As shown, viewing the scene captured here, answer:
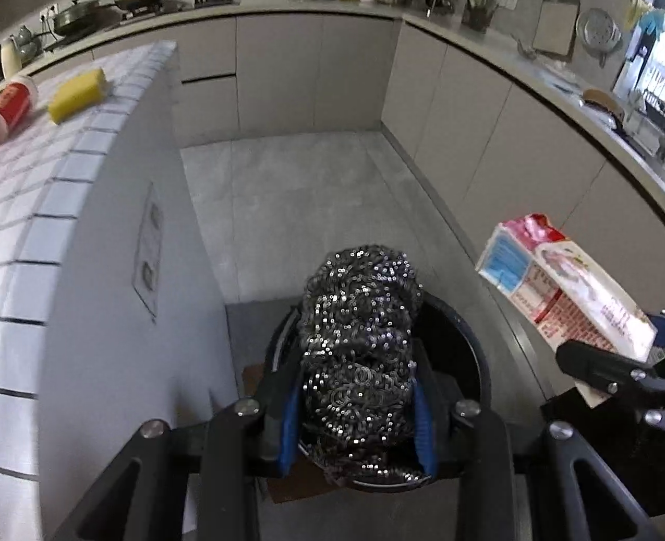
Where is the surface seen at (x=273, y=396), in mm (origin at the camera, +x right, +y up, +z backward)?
(-17, -35, -82)

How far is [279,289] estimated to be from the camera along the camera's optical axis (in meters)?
1.130

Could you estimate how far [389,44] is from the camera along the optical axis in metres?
1.375

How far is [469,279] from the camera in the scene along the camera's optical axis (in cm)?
122.9

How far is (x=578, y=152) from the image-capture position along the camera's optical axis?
636 millimetres

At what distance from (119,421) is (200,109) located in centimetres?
170.1

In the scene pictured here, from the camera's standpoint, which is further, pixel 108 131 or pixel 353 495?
pixel 353 495

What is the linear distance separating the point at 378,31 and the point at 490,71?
76.2 centimetres

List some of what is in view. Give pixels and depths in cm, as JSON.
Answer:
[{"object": "dark round trash bin", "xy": [462, 355], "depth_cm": 33.9}, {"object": "steel wool scourer", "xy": [360, 355], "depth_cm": 9.0}]

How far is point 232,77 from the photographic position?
1360mm

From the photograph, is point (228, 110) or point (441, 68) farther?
point (228, 110)

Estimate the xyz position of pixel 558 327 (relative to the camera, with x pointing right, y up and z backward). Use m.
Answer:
(0.105, -0.027, -0.120)

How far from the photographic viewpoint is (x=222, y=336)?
875mm

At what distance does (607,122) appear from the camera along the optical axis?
629 millimetres

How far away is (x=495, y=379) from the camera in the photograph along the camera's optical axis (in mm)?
972

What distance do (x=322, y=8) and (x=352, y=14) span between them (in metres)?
0.163

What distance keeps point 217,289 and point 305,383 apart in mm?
935

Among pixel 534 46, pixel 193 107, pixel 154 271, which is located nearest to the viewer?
pixel 154 271
